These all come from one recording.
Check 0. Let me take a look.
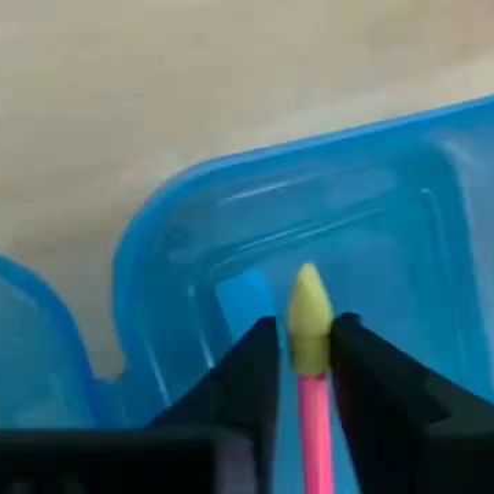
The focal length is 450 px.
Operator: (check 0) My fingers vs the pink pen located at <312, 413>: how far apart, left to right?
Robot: right: 0.1 in
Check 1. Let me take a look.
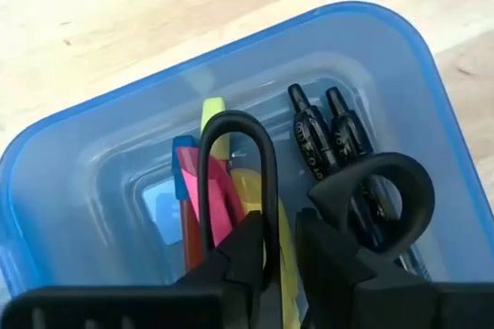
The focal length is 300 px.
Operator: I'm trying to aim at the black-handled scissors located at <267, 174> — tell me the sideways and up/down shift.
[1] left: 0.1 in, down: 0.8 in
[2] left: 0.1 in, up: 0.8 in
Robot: [2]
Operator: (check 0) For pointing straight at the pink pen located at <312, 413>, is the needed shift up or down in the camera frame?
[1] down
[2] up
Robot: [1]
